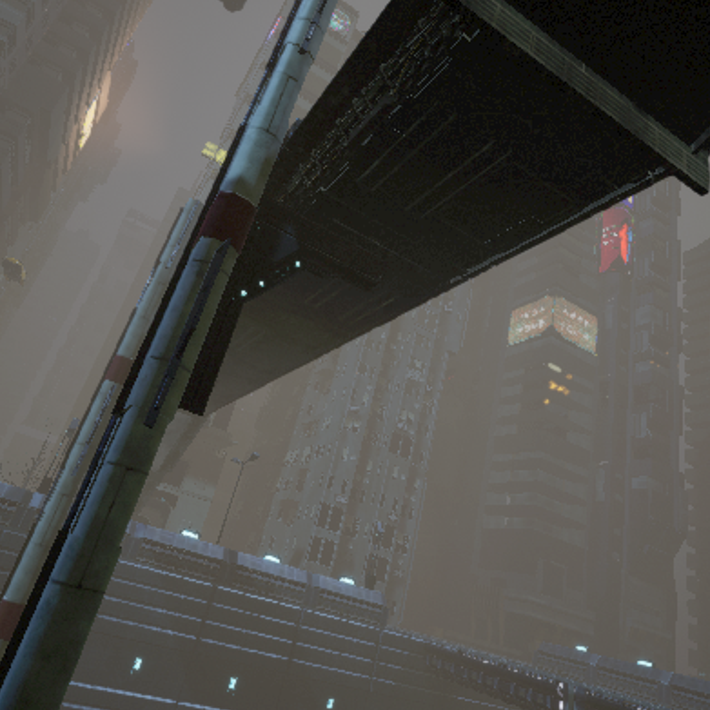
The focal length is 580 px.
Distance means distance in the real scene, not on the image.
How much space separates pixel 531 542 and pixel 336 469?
26475 mm

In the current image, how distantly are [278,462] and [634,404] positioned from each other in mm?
46934

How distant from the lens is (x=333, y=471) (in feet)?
186

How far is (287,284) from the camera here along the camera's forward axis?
1629cm

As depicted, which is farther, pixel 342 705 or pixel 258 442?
pixel 258 442

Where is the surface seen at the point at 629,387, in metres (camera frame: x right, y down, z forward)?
(36.70, 4.11, 78.62)

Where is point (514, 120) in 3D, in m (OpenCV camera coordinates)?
(2.59, -3.83, 9.19)

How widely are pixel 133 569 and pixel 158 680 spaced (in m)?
6.07

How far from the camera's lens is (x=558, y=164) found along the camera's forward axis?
9833 millimetres

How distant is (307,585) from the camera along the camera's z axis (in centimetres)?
3904

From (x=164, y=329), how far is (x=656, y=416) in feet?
253

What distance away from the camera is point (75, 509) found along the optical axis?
31.9ft

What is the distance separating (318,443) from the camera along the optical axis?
199 feet

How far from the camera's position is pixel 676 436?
75149mm

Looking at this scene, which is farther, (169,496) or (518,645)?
(518,645)

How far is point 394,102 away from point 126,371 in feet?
57.3

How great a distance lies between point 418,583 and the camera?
7627 cm

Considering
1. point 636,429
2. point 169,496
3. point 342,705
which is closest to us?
point 342,705

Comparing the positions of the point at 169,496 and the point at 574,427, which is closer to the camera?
the point at 169,496

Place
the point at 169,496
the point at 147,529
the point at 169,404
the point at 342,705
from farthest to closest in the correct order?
the point at 169,496
the point at 342,705
the point at 147,529
the point at 169,404

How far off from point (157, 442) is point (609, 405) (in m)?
76.9

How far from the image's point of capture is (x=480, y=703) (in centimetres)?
4284

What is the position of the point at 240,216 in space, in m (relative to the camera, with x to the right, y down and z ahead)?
(-2.24, -2.73, 11.18)
